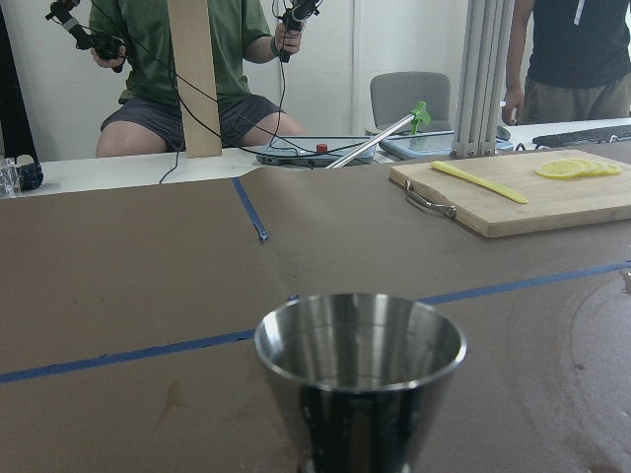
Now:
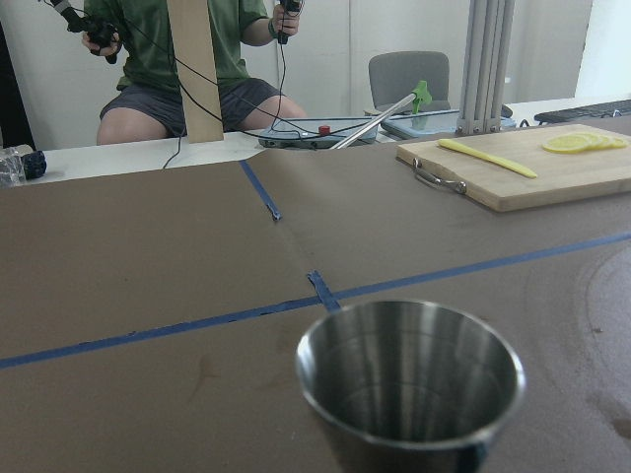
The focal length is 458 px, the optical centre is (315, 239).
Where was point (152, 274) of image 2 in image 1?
[130, 294]
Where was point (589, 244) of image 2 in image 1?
[577, 274]
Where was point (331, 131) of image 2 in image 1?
[328, 150]
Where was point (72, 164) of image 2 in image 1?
[69, 176]
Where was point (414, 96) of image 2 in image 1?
[413, 116]
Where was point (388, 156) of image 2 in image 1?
[382, 177]
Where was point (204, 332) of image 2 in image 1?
[176, 357]
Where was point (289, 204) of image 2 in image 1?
[277, 224]
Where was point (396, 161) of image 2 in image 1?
[389, 182]
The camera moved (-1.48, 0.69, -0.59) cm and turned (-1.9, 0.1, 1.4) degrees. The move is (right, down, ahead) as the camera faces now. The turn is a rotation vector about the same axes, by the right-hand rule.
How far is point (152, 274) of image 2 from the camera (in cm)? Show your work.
In image 1: (130, 294)
Lens distortion: small
Corrected for the turn = (130, 294) rotated by (1.9, -0.1, -1.4) degrees = (131, 283)
Parallax in x = 131 − 152 = -21 px
Pixels from centre = 131 − 315 = -184 px
Depth = (focal length × move right − pixels from centre × move ahead) ÷ parallax = (458 × (-1.48) − (-184) × (-0.59)) ÷ (-21) = (-677.84 − 108.56) ÷ (-21) = -786.4 ÷ (-21) = 37.4 cm
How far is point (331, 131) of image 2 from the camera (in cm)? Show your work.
In image 1: (328, 150)
Lens distortion: small
Corrected for the turn = (328, 150) rotated by (1.9, -0.1, -1.4) degrees = (325, 134)
Parallax in x = 325 − 331 = -6 px, too small to triangulate
Depth by eye ≈ 114.4 cm
